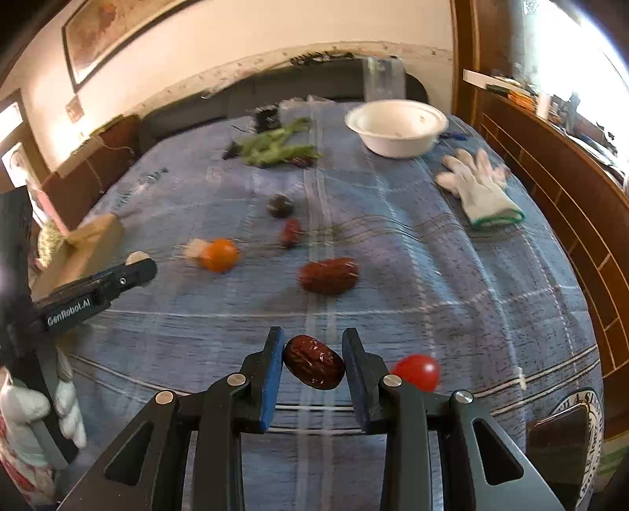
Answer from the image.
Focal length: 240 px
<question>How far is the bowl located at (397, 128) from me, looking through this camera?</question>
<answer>I'd say 32.9 cm.</answer>
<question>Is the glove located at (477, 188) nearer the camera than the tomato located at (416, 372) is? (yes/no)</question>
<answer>No.</answer>
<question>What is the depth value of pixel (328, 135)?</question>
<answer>The depth is 38.5 cm.</answer>
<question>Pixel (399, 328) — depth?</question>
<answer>15.8 cm or so.</answer>
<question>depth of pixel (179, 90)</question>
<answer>It's 115.7 cm away.</answer>
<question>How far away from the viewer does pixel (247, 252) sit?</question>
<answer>Roughly 22.6 cm.</answer>
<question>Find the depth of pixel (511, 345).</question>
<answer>11.3 cm or so.</answer>
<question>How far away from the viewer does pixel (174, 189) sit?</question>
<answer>Estimated at 34.2 cm.</answer>
